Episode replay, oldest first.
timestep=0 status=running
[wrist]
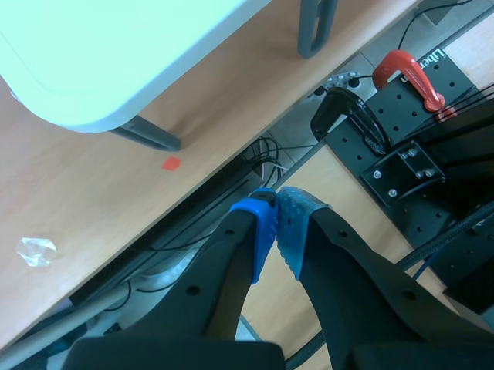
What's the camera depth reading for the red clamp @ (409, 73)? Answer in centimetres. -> ~38.4 centimeters
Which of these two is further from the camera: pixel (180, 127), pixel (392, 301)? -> pixel (180, 127)
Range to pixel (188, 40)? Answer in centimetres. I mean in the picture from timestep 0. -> ~22.0 centimeters
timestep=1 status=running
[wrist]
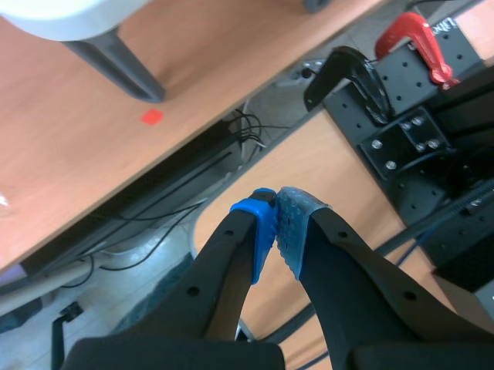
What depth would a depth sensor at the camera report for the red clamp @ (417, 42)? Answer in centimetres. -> ~36.2 centimeters
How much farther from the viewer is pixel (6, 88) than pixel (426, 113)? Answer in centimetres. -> ~8.7 centimeters
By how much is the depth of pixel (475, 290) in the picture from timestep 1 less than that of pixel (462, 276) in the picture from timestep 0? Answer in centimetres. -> 8.1 centimeters
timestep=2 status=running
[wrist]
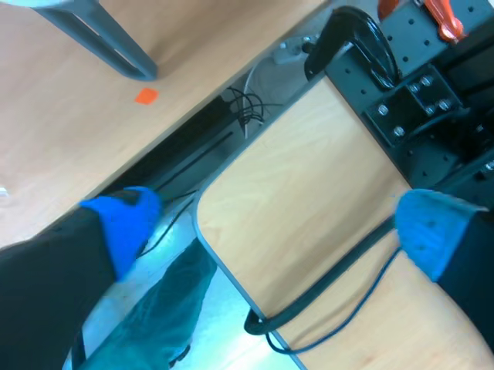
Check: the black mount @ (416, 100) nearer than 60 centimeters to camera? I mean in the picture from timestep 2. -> yes
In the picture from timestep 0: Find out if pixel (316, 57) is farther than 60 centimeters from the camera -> no
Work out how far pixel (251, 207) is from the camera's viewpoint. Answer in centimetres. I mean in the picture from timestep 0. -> ~10.9 centimeters
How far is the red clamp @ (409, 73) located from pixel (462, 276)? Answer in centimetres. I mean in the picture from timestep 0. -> ~27.0 centimeters
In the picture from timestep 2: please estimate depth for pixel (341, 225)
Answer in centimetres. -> ~37.3 centimeters
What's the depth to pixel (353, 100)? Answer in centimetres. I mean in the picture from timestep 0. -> ~37.2 centimeters
